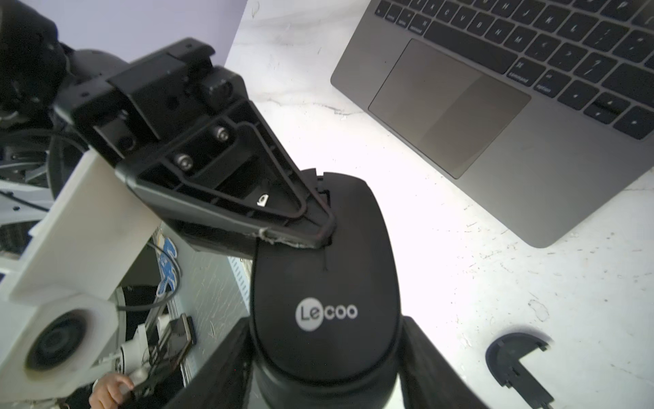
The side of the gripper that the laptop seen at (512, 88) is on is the right.
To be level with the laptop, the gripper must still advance six inches.
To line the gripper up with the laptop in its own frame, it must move three inches up.
